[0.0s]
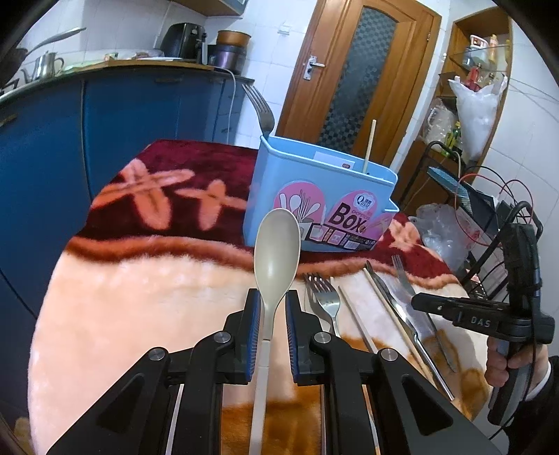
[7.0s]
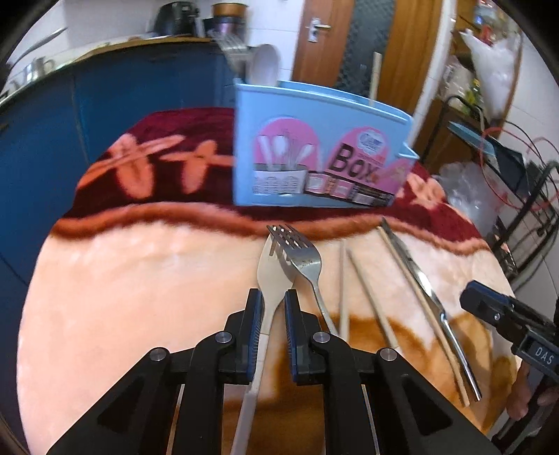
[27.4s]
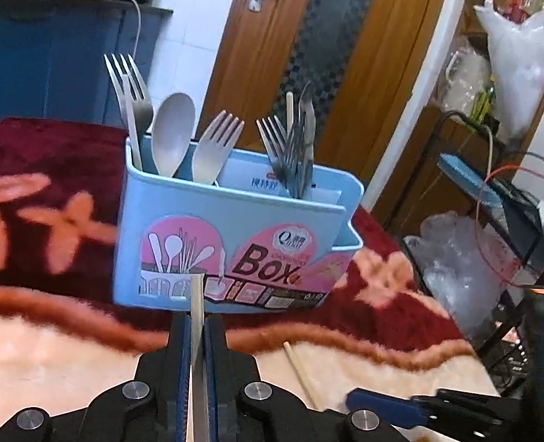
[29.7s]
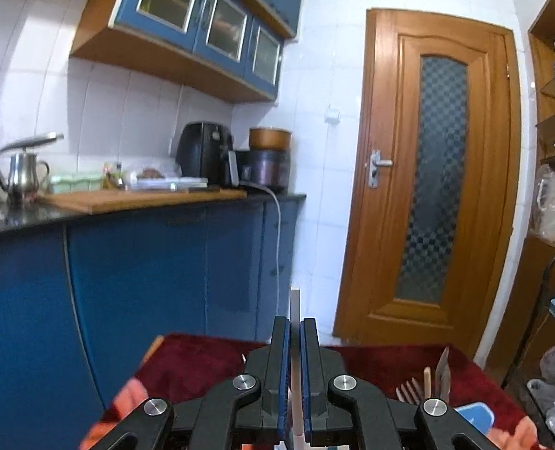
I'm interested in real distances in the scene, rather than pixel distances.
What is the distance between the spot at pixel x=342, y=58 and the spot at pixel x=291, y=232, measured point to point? roughly 102.5 cm
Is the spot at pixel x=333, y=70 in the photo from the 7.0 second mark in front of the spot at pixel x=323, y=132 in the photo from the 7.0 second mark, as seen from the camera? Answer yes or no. no
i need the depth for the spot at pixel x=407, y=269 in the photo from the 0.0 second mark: roughly 27.2 cm
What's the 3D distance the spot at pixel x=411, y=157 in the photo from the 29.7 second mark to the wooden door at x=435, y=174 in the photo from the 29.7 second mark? roughly 14.5 cm
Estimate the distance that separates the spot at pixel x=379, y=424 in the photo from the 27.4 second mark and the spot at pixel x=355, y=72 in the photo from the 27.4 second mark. roughly 151.4 cm
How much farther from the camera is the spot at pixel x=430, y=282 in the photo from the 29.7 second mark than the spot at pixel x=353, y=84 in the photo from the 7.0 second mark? 25.5 cm
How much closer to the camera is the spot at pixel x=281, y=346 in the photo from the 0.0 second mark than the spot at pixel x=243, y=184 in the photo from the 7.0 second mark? 2.9 cm
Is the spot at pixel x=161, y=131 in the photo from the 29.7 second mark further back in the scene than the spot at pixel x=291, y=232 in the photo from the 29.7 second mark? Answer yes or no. no
